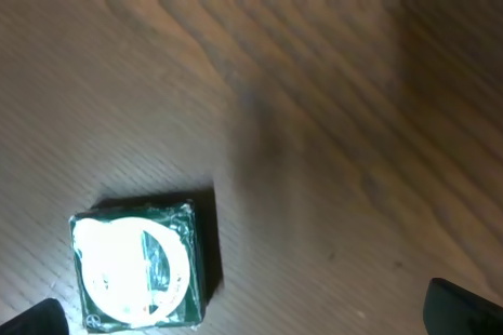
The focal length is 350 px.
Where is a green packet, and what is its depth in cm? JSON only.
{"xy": [135, 243], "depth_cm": 17.4}
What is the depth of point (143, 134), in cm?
19.2
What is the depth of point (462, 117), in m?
0.187
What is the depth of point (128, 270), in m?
0.176
